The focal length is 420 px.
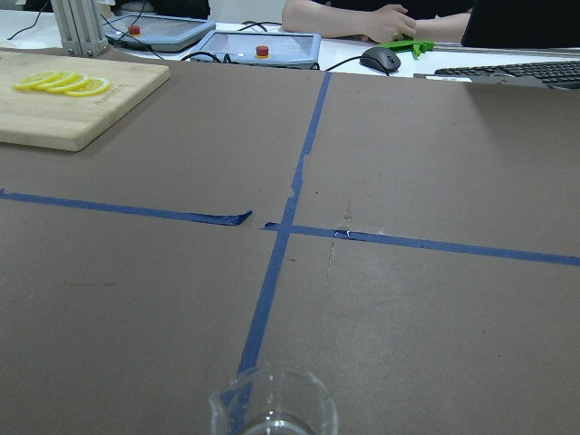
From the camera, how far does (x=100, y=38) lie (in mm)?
672

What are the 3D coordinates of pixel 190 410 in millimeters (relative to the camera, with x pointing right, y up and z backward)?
(-55, -105, -228)

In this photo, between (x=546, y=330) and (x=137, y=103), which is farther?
(x=137, y=103)

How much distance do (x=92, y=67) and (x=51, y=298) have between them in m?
0.434

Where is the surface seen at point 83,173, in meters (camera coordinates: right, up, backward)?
(-0.204, 0.042, -0.413)

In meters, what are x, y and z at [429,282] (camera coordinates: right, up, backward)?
(0.102, -0.049, -0.309)

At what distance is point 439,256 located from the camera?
332 mm

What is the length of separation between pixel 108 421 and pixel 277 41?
994 millimetres

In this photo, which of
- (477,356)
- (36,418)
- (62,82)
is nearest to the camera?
(36,418)

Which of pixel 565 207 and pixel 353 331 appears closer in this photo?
pixel 353 331

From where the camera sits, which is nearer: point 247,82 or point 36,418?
point 36,418

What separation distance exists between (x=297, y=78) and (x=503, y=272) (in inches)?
17.23

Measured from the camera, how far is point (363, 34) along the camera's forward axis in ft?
3.829

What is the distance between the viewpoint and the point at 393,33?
1.139 meters

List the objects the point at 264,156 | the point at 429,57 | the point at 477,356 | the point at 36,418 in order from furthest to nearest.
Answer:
the point at 429,57 > the point at 264,156 > the point at 477,356 > the point at 36,418

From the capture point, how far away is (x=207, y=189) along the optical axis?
1.304ft

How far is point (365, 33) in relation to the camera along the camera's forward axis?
115.7 cm

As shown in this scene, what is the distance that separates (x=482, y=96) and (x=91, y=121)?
0.518 meters

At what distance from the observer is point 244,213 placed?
369mm

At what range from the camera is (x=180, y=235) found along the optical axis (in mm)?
344

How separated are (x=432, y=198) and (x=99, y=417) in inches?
12.53

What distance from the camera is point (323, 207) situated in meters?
0.380

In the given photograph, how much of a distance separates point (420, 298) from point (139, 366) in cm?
19.0
